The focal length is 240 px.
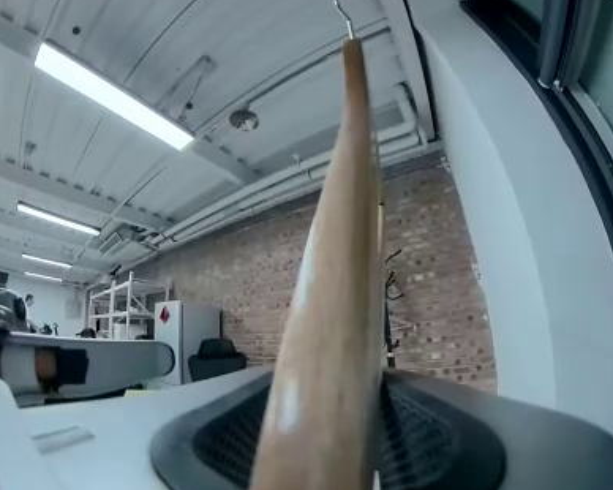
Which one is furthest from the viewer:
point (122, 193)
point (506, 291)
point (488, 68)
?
point (122, 193)

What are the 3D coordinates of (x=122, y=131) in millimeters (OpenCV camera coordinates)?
(-1668, -1019, 1802)

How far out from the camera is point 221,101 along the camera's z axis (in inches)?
65.92

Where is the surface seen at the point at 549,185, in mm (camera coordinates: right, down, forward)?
(663, -176, 464)

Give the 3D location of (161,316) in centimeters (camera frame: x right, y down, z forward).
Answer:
(-151.4, 72.7, 226.1)

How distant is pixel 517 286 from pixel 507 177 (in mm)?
383

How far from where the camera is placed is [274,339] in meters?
2.176

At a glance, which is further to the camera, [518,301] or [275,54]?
[275,54]

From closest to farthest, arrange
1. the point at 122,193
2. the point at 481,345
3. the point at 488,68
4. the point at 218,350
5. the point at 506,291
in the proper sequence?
the point at 488,68 < the point at 506,291 < the point at 481,345 < the point at 218,350 < the point at 122,193

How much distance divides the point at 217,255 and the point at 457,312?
8.748ft

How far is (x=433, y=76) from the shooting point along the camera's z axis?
114.1 centimetres

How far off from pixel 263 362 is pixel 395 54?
2.770 metres

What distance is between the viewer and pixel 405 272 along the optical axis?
5.463 feet

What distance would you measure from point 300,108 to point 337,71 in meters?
0.418

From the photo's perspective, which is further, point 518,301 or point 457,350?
point 457,350

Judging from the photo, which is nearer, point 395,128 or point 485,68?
point 485,68

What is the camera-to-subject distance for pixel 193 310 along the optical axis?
231.6cm

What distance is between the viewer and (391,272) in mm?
1723

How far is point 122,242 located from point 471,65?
466.5 cm

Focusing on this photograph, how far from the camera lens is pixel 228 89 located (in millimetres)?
1566

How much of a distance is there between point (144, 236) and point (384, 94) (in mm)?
3847

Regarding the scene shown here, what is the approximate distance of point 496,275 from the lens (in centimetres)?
91.8

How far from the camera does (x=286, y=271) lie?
2275 millimetres
